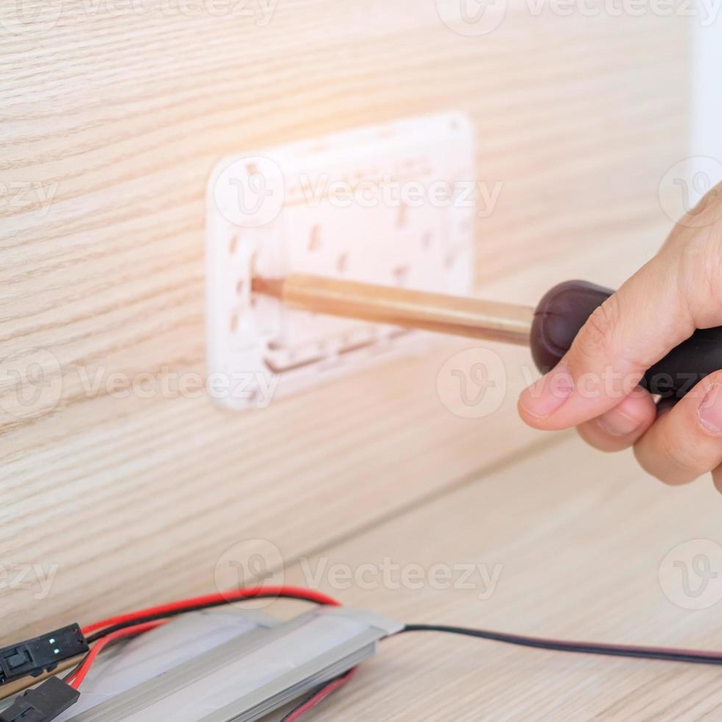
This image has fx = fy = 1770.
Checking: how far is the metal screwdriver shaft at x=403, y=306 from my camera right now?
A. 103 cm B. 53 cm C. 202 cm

B

